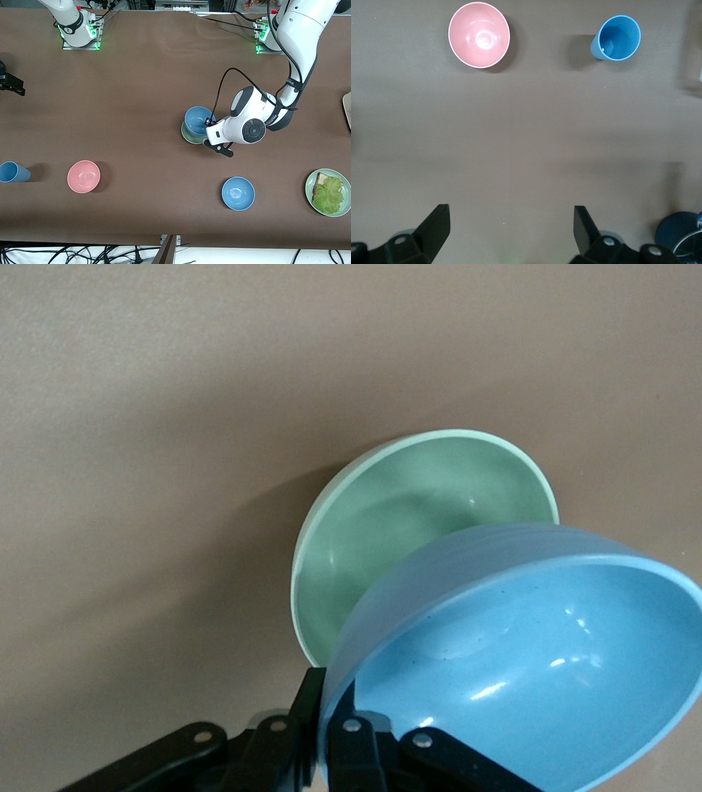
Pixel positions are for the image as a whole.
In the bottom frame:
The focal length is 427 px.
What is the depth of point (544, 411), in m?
0.25
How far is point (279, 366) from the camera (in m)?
0.19
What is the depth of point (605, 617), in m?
0.16
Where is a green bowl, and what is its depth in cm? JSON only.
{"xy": [405, 511], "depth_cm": 23.3}
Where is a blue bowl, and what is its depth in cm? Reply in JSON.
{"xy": [526, 660], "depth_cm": 17.5}
